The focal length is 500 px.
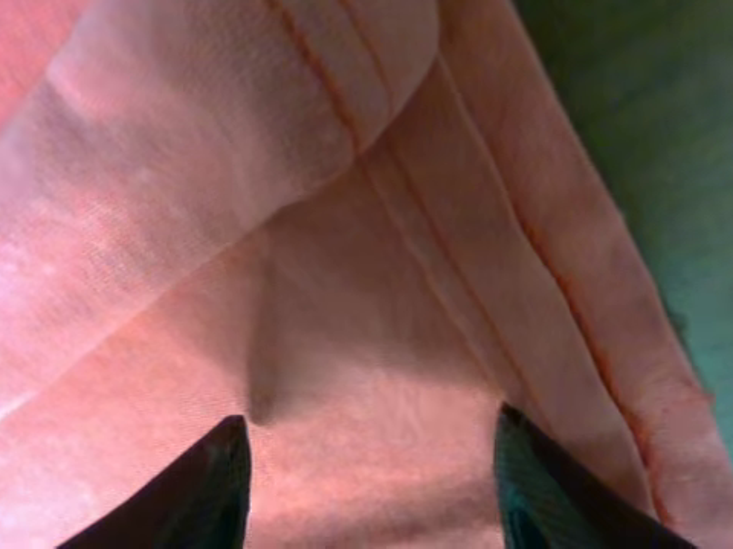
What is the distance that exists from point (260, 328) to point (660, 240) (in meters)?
0.069

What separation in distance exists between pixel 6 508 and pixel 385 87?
0.449 ft

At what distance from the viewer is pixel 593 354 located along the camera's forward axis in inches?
3.29

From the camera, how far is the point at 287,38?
0.214ft

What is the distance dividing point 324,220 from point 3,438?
0.096 metres

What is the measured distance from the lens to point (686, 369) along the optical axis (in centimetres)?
8.3

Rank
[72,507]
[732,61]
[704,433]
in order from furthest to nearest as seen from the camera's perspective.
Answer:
[72,507], [704,433], [732,61]

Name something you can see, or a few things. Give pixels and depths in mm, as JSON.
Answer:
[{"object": "stitched hem folds", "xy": [390, 200], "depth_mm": 80}]

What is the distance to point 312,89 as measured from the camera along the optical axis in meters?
0.069

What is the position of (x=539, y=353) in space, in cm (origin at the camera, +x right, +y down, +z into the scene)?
(3.0, 1.3, 8.4)

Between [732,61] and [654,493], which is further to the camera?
[654,493]

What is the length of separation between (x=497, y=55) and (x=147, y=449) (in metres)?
0.104

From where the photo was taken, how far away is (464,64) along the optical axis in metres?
0.071

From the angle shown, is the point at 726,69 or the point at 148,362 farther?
the point at 148,362

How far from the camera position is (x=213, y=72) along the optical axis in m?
0.069

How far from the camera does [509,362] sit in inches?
3.40

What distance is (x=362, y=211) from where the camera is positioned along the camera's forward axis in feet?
0.266

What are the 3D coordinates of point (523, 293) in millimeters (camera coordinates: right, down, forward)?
(26, 3, 82)
